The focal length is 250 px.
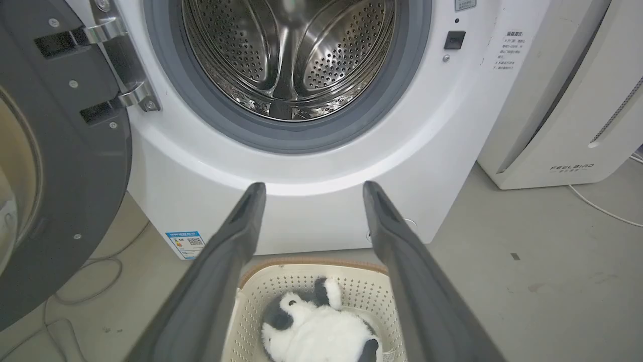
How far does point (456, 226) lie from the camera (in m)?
0.677

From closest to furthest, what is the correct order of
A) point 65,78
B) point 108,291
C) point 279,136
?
1. point 65,78
2. point 279,136
3. point 108,291

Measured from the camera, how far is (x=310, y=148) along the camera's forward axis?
41.1cm

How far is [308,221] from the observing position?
0.513 meters

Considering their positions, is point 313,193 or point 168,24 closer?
point 168,24

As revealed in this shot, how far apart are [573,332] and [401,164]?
0.510 m

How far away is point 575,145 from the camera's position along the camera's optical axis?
0.626 m

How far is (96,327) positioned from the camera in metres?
0.507

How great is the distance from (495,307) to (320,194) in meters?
0.454

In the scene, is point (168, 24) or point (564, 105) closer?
point (168, 24)

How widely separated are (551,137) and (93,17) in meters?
0.924

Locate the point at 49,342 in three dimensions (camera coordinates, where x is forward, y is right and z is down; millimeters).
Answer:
(481, -574, 359)

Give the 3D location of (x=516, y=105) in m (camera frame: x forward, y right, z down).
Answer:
(0.660, 0.547, -0.191)

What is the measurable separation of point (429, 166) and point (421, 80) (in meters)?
0.151

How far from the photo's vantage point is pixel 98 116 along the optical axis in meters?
0.283

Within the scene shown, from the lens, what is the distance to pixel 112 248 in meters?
0.655

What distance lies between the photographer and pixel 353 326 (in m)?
0.394

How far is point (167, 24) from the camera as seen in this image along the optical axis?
0.926 ft

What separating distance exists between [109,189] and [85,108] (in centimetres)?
11.1

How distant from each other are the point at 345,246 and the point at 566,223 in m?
0.648

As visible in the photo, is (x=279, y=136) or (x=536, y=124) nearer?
(x=279, y=136)

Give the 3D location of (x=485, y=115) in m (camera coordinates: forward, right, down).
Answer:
(0.365, 0.252, -0.089)

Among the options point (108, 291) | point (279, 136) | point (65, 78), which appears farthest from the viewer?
point (108, 291)
